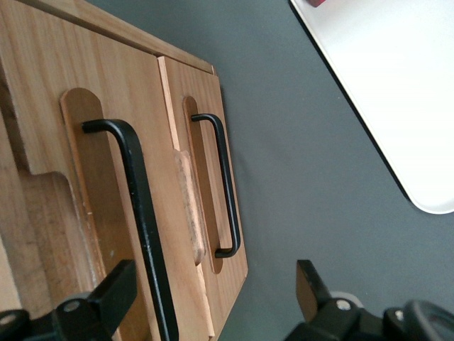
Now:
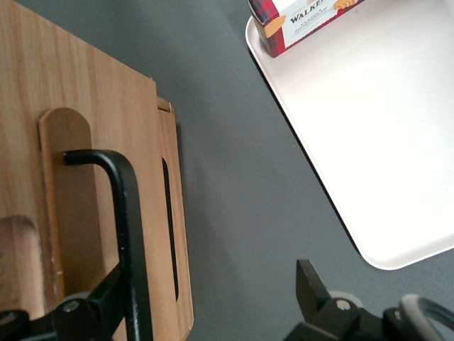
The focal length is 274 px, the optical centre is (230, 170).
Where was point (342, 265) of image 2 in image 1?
[391, 212]
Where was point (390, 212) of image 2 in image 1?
[442, 157]
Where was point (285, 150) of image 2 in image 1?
[330, 103]
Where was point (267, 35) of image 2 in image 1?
out of view
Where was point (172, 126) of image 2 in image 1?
[216, 89]
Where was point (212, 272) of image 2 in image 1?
[262, 225]
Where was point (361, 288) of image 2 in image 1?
[410, 233]
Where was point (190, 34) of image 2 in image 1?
out of view
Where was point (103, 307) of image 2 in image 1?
on the gripper
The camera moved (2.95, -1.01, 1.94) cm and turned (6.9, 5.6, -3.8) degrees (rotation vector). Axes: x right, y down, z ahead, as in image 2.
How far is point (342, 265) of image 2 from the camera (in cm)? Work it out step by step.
Same point in image 1: (391, 212)
Lens distortion: small
Without the rotation = (391, 212) rotated by (-6.9, -5.6, 3.8) degrees = (357, 253)
Disparity in x = 357 - 342 = 15 px
Pixels from centre = 357 - 230 = 127 px
Depth = (focal length * move right - pixels from centre * move ahead) / disparity = (274 * 2.95 - 127 * 1.94) / 15 = (808.3 - 246.38) / 15 = 561.92 / 15 = 37.5 cm
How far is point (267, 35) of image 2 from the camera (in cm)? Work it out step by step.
Same point in image 1: out of view, so can't triangulate
Estimated depth ≈ 30.0 cm
